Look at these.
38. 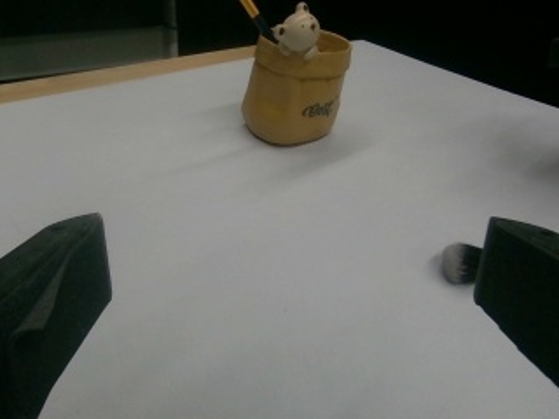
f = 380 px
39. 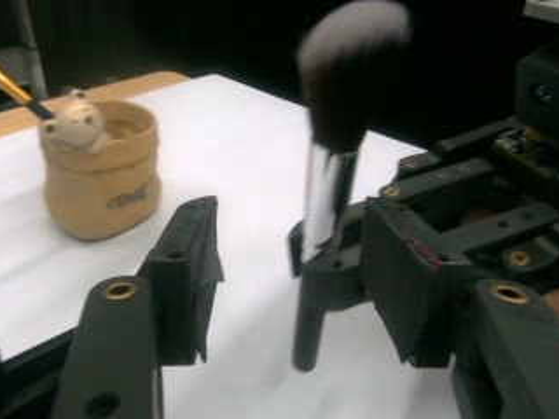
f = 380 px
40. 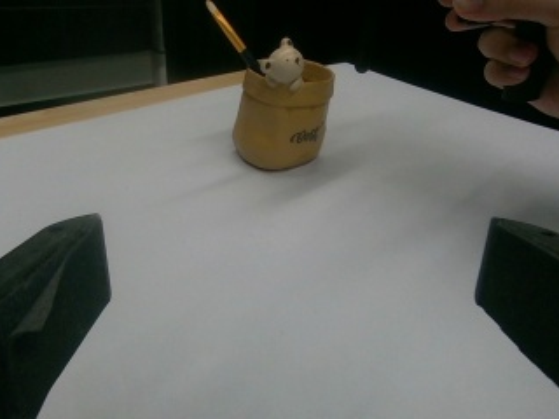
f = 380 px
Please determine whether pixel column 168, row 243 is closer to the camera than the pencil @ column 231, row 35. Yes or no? yes
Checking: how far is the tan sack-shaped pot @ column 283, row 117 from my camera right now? roughly 304 mm
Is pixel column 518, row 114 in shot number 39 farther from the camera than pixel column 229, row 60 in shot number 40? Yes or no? no
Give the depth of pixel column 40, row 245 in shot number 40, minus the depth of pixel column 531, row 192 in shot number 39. -78 mm
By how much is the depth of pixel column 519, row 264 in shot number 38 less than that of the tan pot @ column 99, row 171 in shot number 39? 152 mm
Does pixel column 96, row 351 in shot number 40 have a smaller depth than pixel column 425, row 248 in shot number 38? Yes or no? yes
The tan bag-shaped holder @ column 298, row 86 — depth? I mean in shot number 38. roughly 289 mm
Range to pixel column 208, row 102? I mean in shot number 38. roughly 374 mm
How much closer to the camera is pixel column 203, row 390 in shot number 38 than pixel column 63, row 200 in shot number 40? 113 mm
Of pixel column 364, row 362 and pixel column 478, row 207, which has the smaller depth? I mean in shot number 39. pixel column 478, row 207
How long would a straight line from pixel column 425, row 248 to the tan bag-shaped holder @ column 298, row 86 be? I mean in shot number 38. roughly 148 mm
